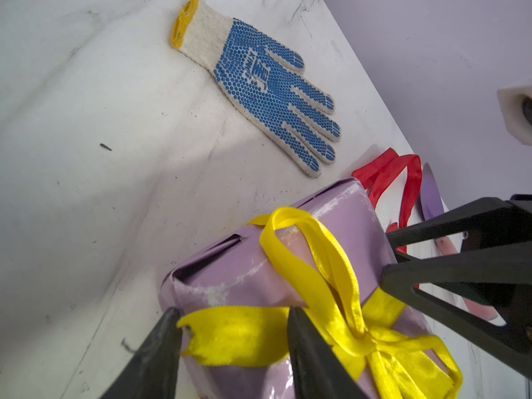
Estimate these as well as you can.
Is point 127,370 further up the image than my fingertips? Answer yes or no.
No.
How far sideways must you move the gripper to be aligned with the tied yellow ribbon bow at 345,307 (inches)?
Something like 2 inches right.
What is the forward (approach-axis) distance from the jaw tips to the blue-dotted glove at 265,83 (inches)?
It's 8 inches.
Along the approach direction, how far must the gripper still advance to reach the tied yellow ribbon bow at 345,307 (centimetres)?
The tied yellow ribbon bow at 345,307 is 1 centimetre ahead.
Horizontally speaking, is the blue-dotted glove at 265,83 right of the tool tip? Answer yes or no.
yes
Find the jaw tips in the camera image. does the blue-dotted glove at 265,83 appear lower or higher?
In the camera image, the blue-dotted glove at 265,83 appears higher than the jaw tips.
